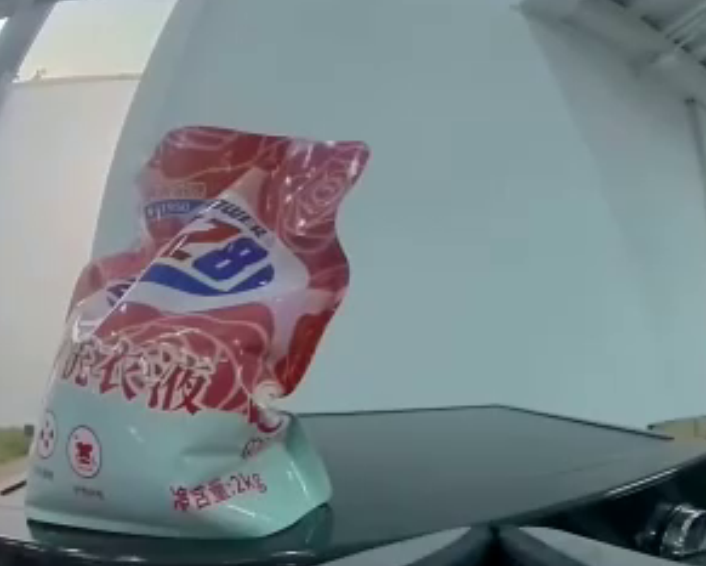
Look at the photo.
**I'd like to know which is nearer the camera: pixel (x=680, y=47) or pixel (x=488, y=321).**
Pixel (x=488, y=321)

**Can you see whether pixel (x=474, y=180) or pixel (x=559, y=49) is farther from the camera?**
Pixel (x=559, y=49)

**Please compute the straight-line distance between pixel (x=474, y=180) and pixel (x=559, y=49). Measure in mm.**
843 millimetres

**Tell me the distance from the viewpoint to pixel (x=217, y=52). Measure in mm.**
1083 millimetres

**Looking at this photo, what's the depth of pixel (x=469, y=355), in mm?**
973 millimetres

**Along the viewing direction, how far away is pixel (x=464, y=309), in mm?**
1000 millimetres

